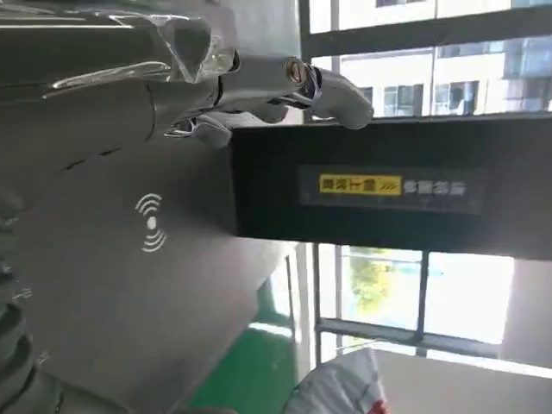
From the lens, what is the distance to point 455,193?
393 mm

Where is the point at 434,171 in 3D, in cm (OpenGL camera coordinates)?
(17.1, 3.9, -39.6)

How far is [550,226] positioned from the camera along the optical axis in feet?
1.20

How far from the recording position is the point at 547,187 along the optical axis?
1.183ft

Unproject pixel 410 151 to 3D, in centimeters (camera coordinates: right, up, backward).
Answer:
(14.6, 6.1, -40.1)

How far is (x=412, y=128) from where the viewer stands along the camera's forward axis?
1.299 ft

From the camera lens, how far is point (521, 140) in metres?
0.36

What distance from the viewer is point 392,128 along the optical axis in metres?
0.40

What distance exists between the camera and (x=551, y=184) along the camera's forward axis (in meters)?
0.36

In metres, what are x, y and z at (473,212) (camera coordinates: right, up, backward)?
(0.210, -0.006, -0.390)

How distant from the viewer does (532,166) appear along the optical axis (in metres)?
0.36

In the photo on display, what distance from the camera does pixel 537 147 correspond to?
35.7 cm
